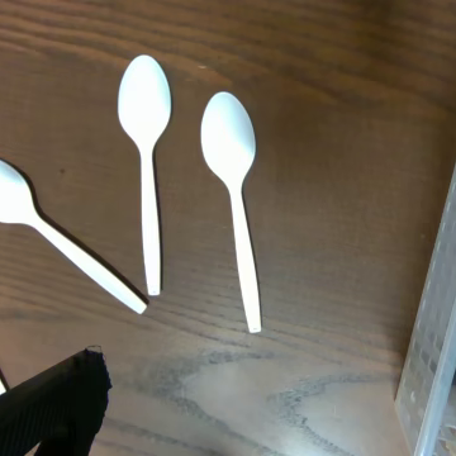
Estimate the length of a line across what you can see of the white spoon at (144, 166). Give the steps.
Actual span ≈ 15.1 cm
Edge pixels: (144, 56), (144, 271)
Span in pixels = 271 − 56 = 215 px
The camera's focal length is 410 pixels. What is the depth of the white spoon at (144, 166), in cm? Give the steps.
Distance from the camera = focal length × actual span / span in pixels = 410 × 15.1 / 215 = 28.8 cm
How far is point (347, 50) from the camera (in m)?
0.285
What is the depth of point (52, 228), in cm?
29.0
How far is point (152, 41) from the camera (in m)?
0.288
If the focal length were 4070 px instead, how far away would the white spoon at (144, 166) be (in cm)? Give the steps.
Distance from the camera = focal length × actual span / span in pixels = 4070 × 15.1 / 215 = 285.8 cm
